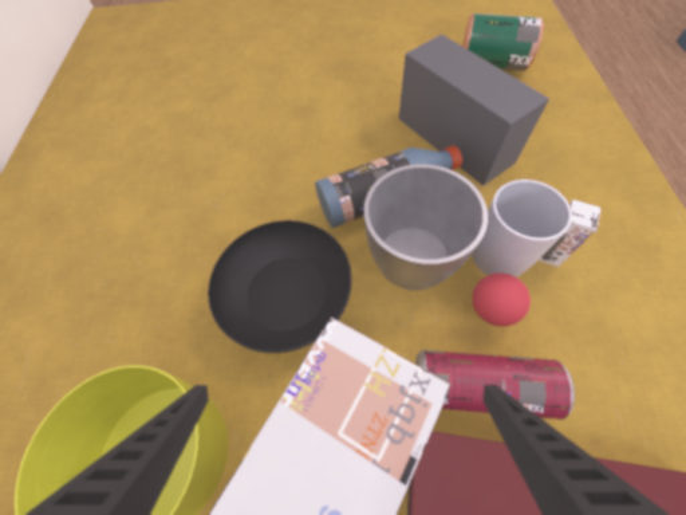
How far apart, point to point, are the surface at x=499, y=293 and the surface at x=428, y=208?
131 mm
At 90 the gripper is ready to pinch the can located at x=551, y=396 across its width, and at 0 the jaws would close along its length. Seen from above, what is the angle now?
5 deg
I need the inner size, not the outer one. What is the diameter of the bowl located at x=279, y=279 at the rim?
155 mm
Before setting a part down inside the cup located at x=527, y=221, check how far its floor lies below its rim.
91 mm
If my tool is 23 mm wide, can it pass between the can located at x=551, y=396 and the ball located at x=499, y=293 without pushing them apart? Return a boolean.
true
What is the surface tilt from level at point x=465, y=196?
87 deg
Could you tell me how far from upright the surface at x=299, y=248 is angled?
59 deg
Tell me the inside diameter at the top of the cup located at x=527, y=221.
69 mm
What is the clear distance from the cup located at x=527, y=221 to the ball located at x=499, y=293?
8 mm
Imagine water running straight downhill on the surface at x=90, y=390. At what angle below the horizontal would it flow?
88 deg
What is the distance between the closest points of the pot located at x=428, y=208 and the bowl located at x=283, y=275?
26 mm
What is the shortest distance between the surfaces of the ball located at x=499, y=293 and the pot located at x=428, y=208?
26 mm
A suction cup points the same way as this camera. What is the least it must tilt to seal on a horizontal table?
29 deg
